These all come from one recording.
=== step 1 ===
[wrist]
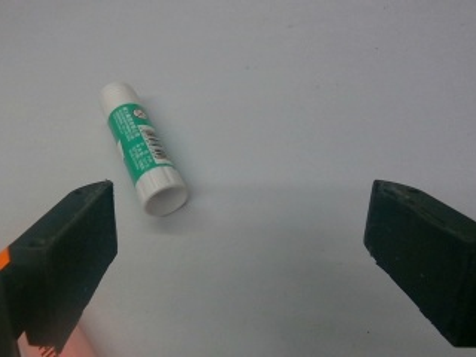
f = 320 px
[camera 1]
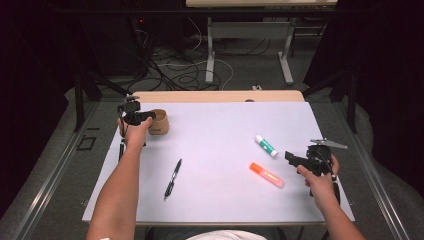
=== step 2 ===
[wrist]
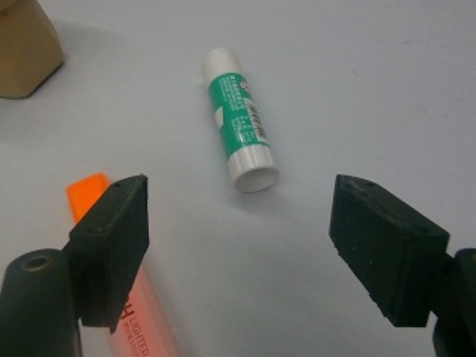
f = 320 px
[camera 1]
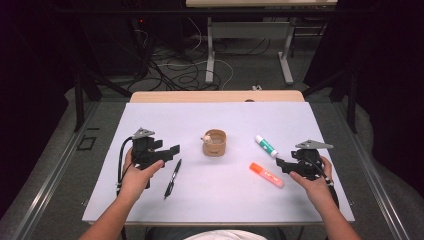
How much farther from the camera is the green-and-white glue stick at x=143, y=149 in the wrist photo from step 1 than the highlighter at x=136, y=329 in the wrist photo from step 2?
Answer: 4.2 cm.
